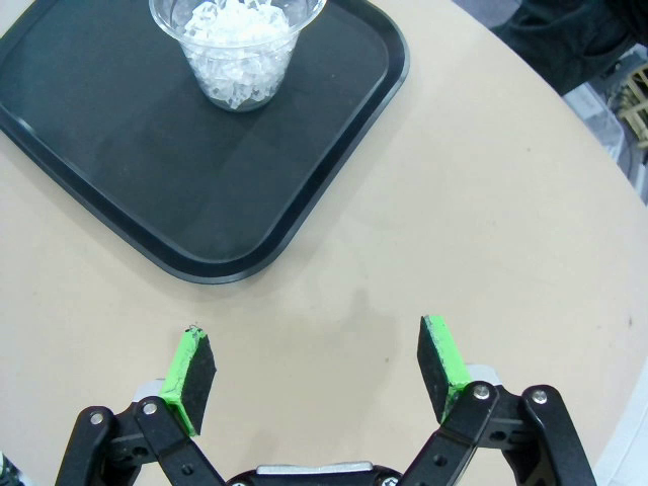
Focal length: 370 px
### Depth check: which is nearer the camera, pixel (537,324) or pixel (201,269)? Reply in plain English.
Pixel (201,269) is nearer.

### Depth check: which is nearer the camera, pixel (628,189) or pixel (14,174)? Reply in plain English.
Pixel (14,174) is nearer.

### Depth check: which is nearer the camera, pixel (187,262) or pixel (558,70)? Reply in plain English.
Pixel (187,262) is nearer.

